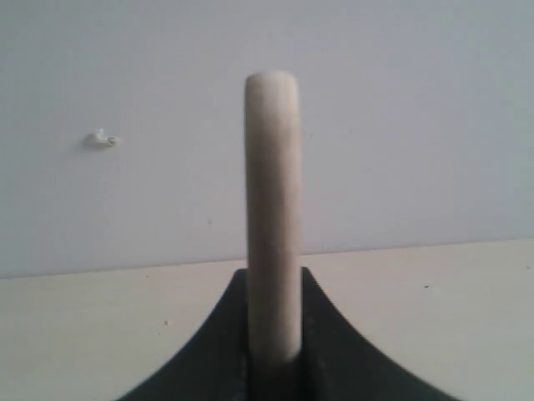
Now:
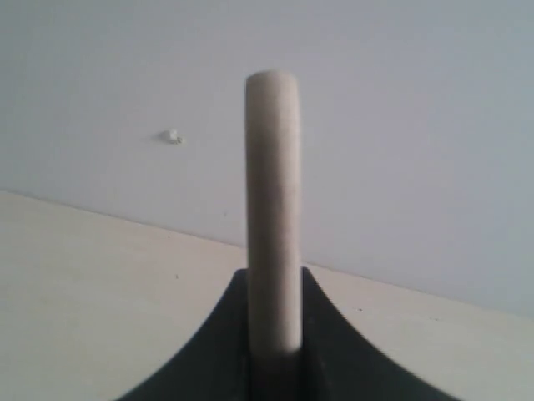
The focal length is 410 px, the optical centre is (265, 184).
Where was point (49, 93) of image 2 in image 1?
out of view
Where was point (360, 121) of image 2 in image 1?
[335, 35]
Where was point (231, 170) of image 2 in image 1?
[195, 159]
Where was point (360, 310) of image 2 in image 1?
[426, 287]
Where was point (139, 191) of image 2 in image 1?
[89, 228]
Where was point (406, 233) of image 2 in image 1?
[448, 169]
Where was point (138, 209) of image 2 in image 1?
[98, 252]
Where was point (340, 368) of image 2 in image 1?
on the gripper
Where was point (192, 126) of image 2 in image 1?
[121, 117]
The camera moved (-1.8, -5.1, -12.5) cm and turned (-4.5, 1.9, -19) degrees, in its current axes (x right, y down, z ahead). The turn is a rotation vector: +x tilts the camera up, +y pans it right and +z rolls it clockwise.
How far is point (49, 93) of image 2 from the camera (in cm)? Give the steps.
Match in image 1: out of view, so can't triangulate
Depth by eye ≈ 41.5 cm
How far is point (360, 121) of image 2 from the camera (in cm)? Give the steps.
Match in image 1: (335, 35)
Lens distortion: small
Without the rotation = (335, 35) rotated by (4.5, -1.9, 19) degrees = (374, 29)
Parallax in y = 29 - 121 = -92 px
Pixels from centre = 29 - 184 = -155 px
Depth = (focal length * move down - pixels from centre * move ahead) / parallax = (410 * (-5.1) - (-155) * (-12.5)) / (-92) = (-2091 - 1937.5) / (-92) = -4028.5 / (-92) = 43.8 cm
